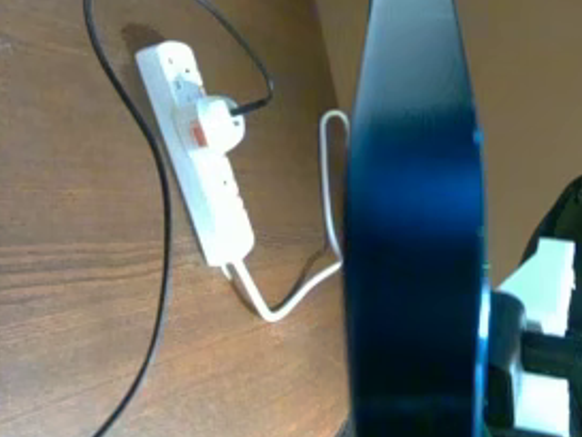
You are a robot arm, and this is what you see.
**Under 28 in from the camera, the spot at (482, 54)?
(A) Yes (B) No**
B

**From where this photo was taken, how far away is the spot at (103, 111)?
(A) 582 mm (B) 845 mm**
A

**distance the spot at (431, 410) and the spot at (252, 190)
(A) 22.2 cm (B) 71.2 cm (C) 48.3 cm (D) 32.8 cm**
B

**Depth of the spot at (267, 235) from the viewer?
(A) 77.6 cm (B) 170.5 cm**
A

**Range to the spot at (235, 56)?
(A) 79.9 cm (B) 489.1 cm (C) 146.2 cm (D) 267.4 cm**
A

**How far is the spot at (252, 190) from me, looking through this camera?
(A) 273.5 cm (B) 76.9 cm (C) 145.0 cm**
B

